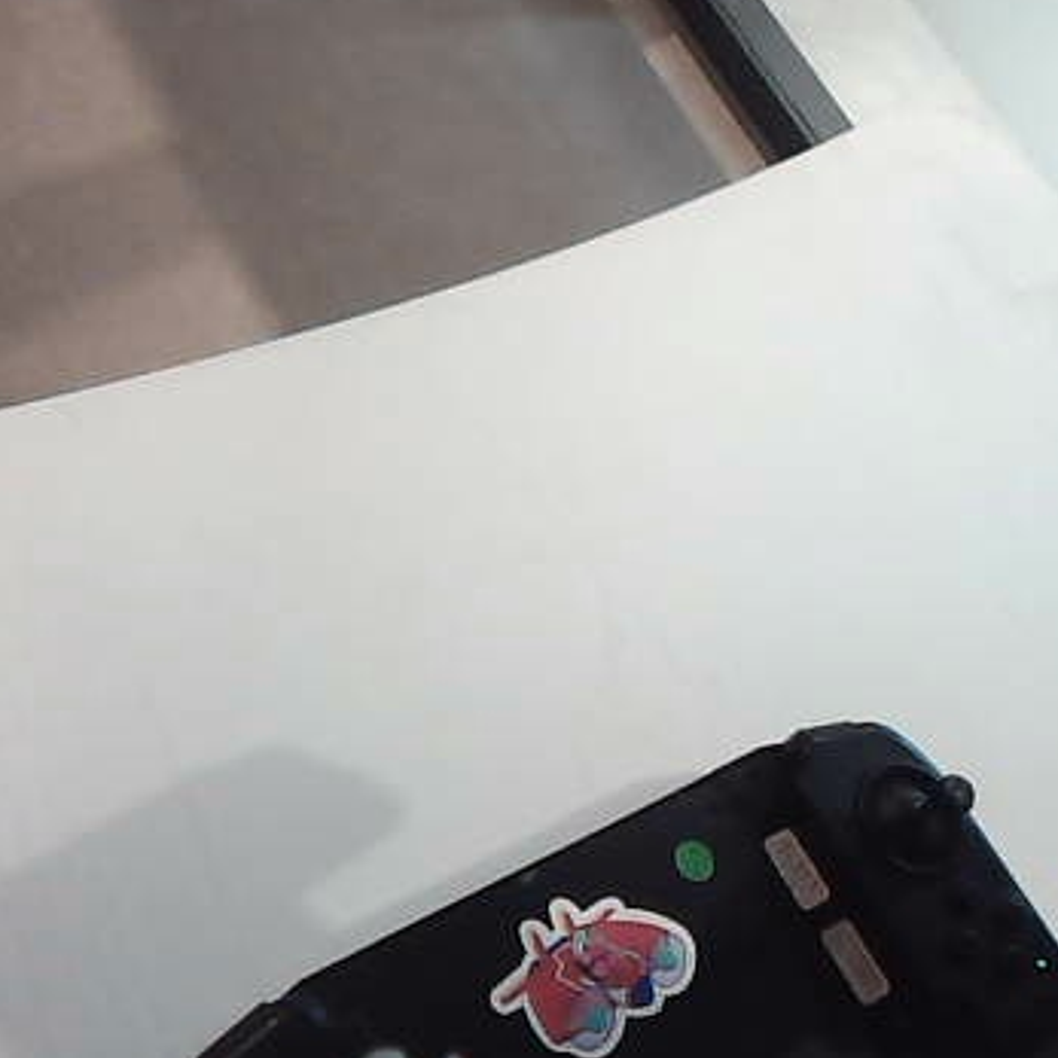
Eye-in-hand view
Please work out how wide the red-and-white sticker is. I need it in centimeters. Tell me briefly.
Edge to edge, the red-and-white sticker spans 3.5 cm.
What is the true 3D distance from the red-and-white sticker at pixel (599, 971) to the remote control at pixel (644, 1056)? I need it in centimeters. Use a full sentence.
The red-and-white sticker and the remote control sit about 2.1 cm from each other.
